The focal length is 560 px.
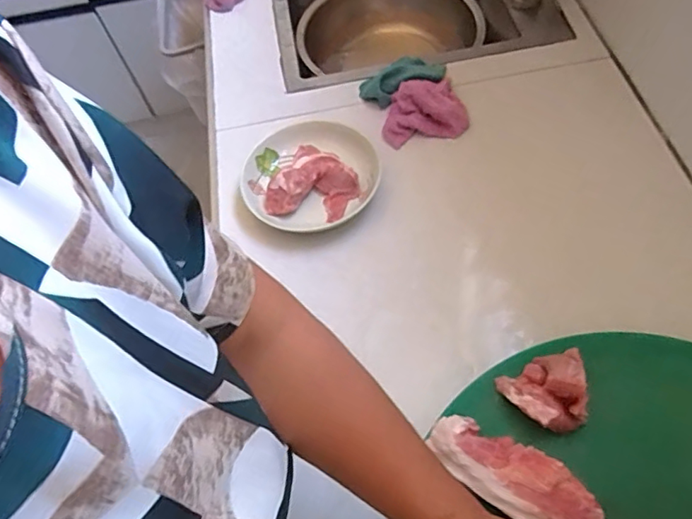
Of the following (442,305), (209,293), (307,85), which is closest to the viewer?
(209,293)

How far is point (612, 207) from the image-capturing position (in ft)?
2.22

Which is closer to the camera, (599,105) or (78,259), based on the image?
(78,259)

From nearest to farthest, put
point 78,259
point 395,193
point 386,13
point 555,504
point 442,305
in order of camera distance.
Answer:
point 78,259, point 555,504, point 442,305, point 395,193, point 386,13

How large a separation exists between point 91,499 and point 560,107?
0.77m

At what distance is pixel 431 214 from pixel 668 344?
0.986ft

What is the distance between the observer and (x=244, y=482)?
27.7 centimetres

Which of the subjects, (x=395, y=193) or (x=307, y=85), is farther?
(x=307, y=85)

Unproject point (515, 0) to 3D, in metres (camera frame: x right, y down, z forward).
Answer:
(0.271, -0.412, 0.876)

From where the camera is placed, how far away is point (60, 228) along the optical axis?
0.21 metres

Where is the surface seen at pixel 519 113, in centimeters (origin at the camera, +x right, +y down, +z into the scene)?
(24.9, -20.9, 78.8)

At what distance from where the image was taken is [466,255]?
0.67 m

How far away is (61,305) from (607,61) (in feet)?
2.77

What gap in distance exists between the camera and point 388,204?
70.8 cm

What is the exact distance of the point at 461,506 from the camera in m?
0.37

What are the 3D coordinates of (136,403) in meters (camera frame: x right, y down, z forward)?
(-0.081, 0.055, 0.217)

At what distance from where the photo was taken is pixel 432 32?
44.11 inches

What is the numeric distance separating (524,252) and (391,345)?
196mm

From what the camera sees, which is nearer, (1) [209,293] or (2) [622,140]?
(1) [209,293]

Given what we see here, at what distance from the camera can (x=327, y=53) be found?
1207 millimetres

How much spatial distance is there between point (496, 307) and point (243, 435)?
0.42m

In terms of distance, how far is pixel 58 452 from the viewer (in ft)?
0.57

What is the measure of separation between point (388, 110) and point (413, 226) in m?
0.19
